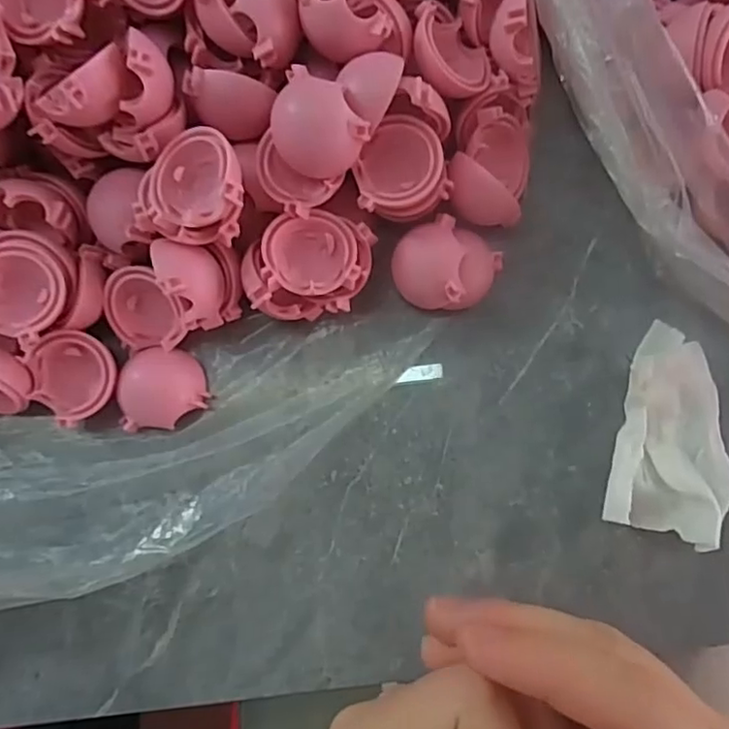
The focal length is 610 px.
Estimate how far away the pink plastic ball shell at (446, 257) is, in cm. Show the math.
Opposite edges: (391, 262), (501, 262)
True size ≈ 3.8 cm
Size in pixels = 501 - 391 = 110 px
Distance from the camera = focal length × true size / size in pixels = 610 × 3.8 / 110 = 21.1 cm
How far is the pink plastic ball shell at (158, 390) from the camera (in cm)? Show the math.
Opposite edges: (116, 393), (210, 393)
True size ≈ 3.3 cm
Size in pixels = 210 - 116 = 94 px
Distance from the camera = focal length × true size / size in pixels = 610 × 3.3 / 94 = 21.4 cm
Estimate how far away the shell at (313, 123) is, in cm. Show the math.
Opposite edges: (273, 106), (361, 149)
True size ≈ 3.0 cm
Size in pixels = √((361 - 273)² + (149 - 106)²) = 98 px
Distance from the camera = focal length × true size / size in pixels = 610 × 3.0 / 98 = 18.7 cm
